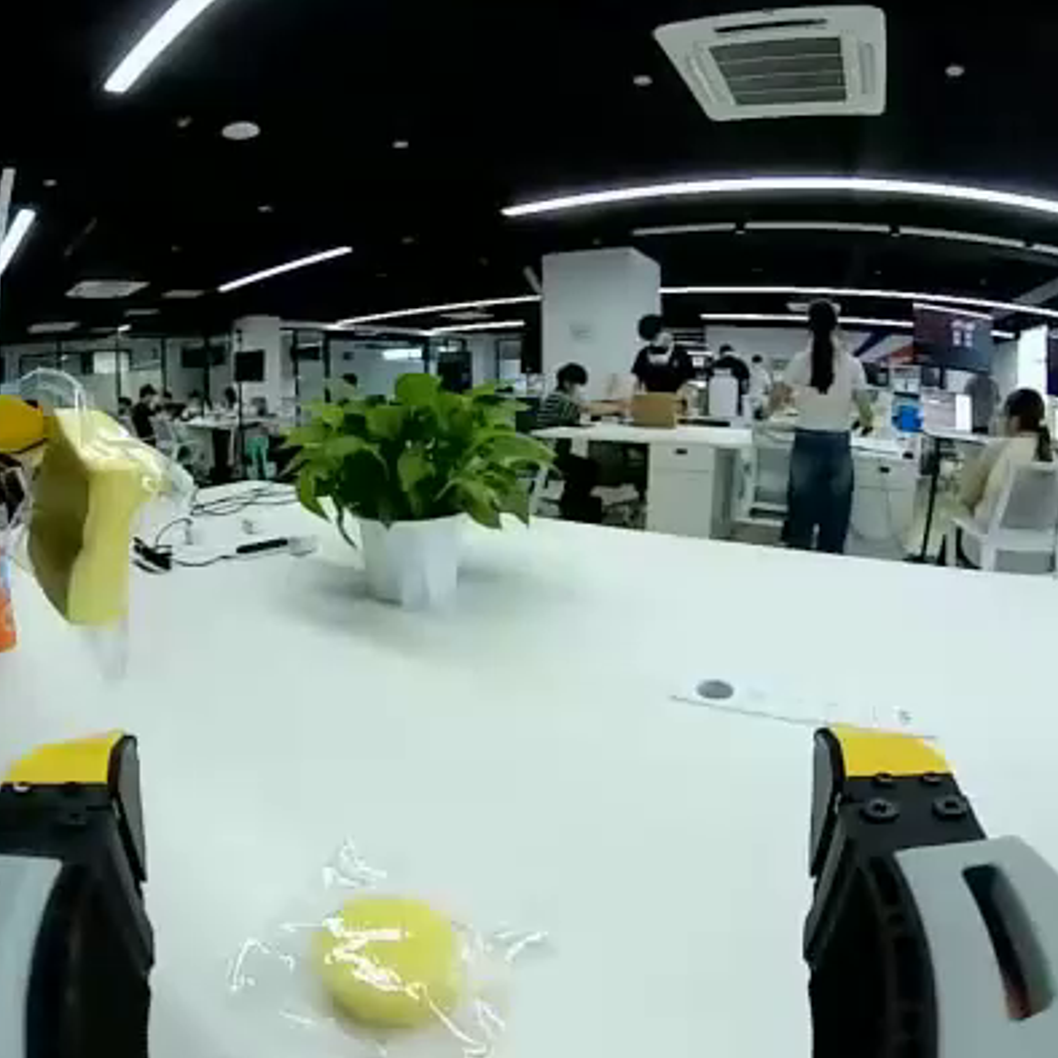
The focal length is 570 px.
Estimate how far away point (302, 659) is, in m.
0.632
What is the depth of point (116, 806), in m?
0.073
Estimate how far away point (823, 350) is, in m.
2.259
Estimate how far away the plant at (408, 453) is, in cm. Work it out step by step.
Real size: about 35.0 cm
Edge pixels: (300, 459), (547, 446)
Size in pixels = sqrt((547 - 300)^2 + (459 - 446)^2) = 247 px
Depth = focal length * real size / size in pixels = 570 * 35.0 / 247 = 80.8 cm
